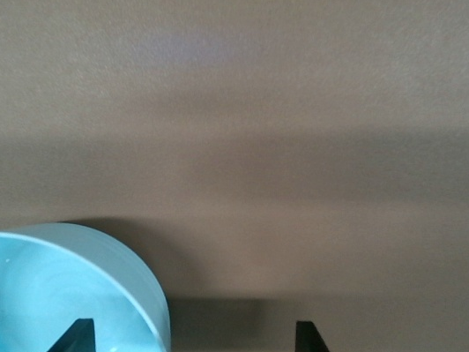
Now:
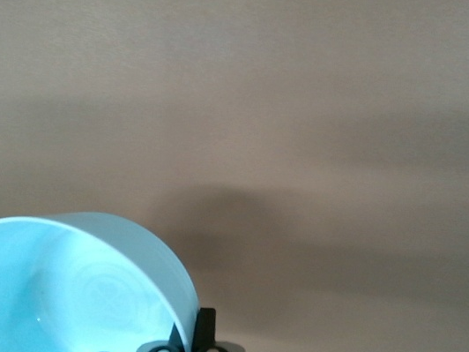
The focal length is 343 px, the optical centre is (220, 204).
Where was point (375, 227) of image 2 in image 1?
[239, 241]
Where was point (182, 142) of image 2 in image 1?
out of view
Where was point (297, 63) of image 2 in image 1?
[92, 14]
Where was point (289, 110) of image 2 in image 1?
[93, 83]
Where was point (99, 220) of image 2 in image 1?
moved
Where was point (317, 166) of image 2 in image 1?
[145, 160]
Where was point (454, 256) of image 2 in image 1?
[348, 272]
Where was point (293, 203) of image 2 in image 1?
[122, 216]
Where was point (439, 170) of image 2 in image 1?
[307, 153]
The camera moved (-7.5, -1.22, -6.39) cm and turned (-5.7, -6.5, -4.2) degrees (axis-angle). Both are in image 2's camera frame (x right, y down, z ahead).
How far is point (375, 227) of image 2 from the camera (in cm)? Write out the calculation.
Match in image 1: (239, 241)
Lens distortion: small
Corrected for the turn = (239, 241) rotated by (5.7, 6.5, 4.2) degrees = (277, 210)
Parallax in x = 277 - 375 = -98 px
Pixels from centre = 277 - 220 = 57 px
Depth = (focal length * move right - pixels from centre * move ahead) / parallax = (343 * (-7.5) - 57 * (-6.39)) / (-98) = (-2572.5 - (-364.23)) / (-98) = -2208.27 / (-98) = 22.5 cm
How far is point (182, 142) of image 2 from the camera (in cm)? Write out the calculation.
Match in image 1: out of view, so can't triangulate
Depth ≈ 22.8 cm
